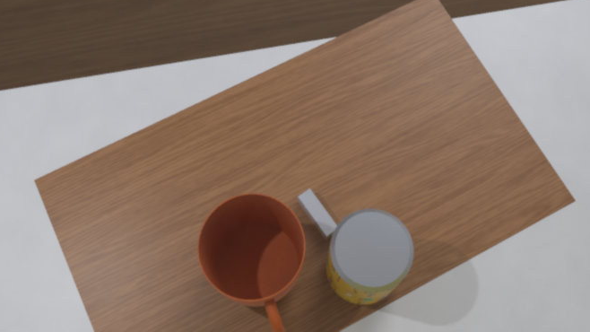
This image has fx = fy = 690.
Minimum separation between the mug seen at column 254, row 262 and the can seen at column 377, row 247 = 2 centimeters
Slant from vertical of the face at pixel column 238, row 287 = 90°
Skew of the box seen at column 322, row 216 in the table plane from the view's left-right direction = 55°
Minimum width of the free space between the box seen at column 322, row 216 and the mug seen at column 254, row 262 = 3 centimeters
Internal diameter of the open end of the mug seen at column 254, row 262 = 9 centimeters
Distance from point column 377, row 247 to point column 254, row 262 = 15 centimeters
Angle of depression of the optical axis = 73°
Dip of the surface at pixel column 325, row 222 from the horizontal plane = 0°
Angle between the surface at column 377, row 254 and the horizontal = 0°
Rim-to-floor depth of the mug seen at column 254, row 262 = 10 centimeters
